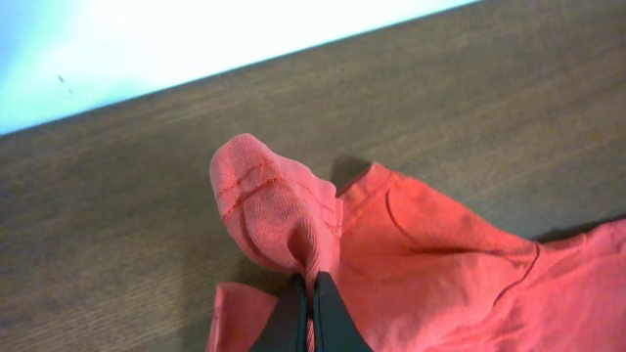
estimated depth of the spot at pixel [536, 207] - 22 cm.
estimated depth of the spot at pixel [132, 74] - 20 cm.
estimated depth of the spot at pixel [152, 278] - 19 cm.
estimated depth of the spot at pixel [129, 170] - 20 cm.
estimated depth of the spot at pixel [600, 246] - 22 cm.
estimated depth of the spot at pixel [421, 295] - 19 cm.
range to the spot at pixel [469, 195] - 22 cm.
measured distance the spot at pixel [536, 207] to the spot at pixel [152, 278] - 26 cm.
